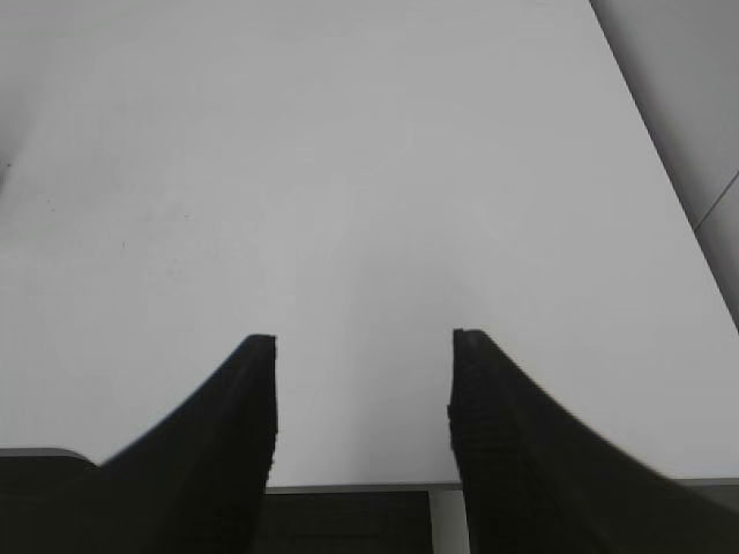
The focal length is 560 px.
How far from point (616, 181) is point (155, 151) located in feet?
1.25

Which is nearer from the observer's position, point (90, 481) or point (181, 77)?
point (90, 481)

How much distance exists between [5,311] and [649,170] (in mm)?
497

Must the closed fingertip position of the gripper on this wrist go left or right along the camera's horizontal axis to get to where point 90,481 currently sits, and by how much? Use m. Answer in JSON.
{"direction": "left", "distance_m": 0.033}

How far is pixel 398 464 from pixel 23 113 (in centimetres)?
44.1

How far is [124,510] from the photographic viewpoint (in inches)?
2.47

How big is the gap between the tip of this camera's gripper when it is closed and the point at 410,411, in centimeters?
24.0

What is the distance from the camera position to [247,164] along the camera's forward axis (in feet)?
1.54

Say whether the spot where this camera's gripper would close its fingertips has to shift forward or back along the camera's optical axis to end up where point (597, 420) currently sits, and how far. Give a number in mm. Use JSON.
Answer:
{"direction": "forward", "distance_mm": 228}

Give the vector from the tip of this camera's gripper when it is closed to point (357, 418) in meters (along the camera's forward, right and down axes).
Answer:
(0.225, -0.008, 0.074)

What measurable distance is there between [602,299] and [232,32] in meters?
0.43

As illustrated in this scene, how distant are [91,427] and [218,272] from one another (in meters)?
0.12

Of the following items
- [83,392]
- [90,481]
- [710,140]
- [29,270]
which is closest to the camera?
[90,481]

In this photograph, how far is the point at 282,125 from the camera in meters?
0.50

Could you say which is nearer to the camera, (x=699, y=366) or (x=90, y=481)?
(x=90, y=481)

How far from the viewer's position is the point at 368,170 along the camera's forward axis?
0.47 m

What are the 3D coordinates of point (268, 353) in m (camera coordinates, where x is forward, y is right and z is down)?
(0.107, -0.020, 0.018)

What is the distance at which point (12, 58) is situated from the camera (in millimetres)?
547

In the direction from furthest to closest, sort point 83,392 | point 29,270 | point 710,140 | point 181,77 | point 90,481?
point 181,77, point 710,140, point 29,270, point 83,392, point 90,481

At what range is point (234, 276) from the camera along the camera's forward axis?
1.326ft

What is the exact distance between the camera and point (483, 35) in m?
0.58

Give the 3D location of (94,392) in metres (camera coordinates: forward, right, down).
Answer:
(0.352, -0.171, 0.085)

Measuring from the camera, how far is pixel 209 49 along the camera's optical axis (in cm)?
56.0

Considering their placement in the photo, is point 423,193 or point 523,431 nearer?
point 523,431

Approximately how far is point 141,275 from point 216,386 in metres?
0.34

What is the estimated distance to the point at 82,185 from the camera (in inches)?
17.87

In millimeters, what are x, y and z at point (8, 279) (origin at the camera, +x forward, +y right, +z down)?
(399, -254, 17)
